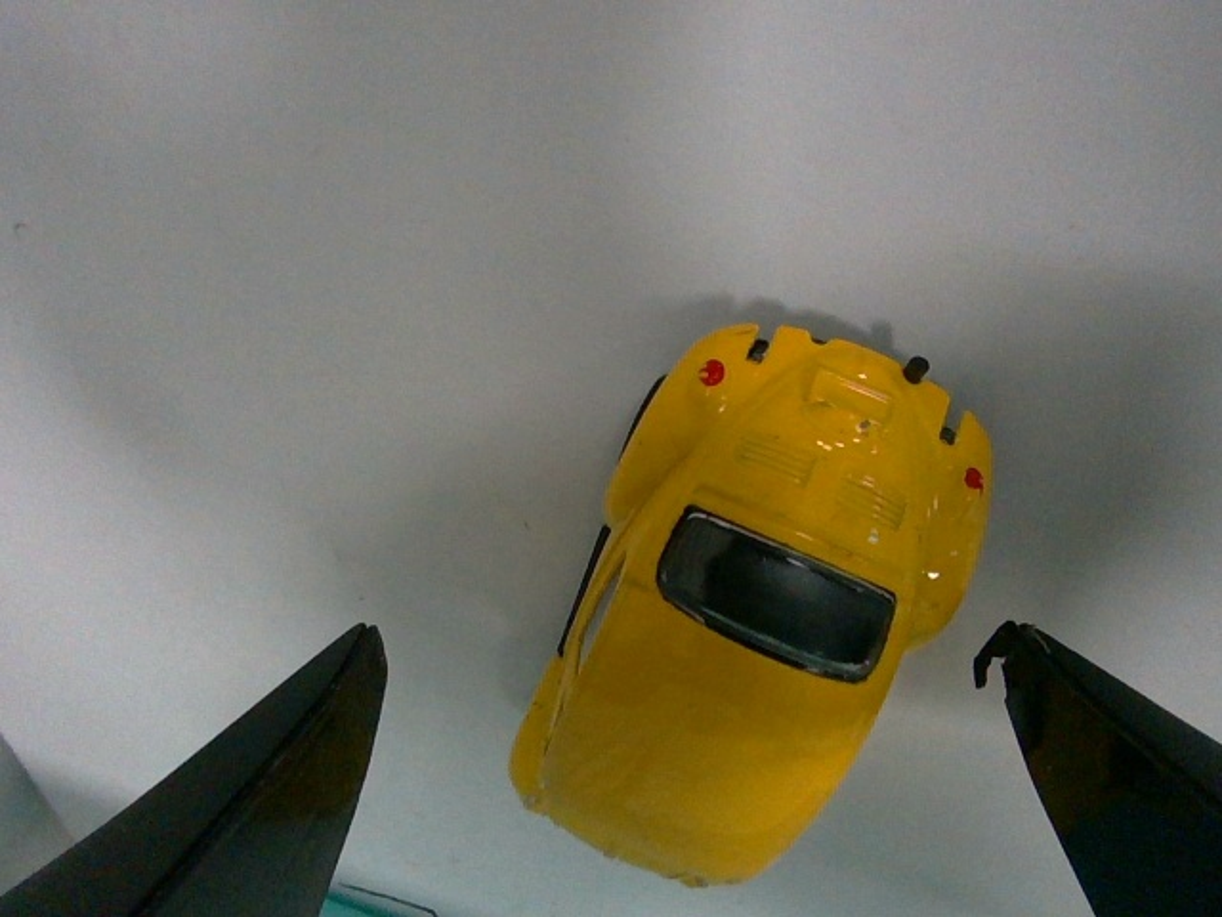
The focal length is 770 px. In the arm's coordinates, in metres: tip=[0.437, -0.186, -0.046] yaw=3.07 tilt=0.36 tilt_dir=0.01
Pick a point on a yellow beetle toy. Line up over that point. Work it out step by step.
Yellow beetle toy: at (764, 652)
Going straight down, the gripper lands at: (677, 629)
Error right in the image ≈ 0.012 m
Error up in the image ≈ 0.010 m, after correcting for the viewing angle (in raw pixels, the point is below the landing spot)
Image right, in the arm's axes = (cos(yaw), sin(yaw)) = (cos(3.07), sin(3.07)) = (-0.997, 0.072)
Image up, in the arm's axes = (-sin(yaw), cos(yaw)) = (-0.072, -0.997)
Move = error right × image right + error up × image up = 0.012 × (-0.997, 0.072) + 0.010 × (-0.072, -0.997) = (-0.013, -0.009) m
Target = tip + move = (0.437, -0.186) + (-0.013, -0.009) = (0.424, -0.195) m
Distance to move = √((-0.013)² + (-0.009)²) = 0.016 m
Lined up before moving (within 0.02 m)? 0.016 < 0.02, so yes
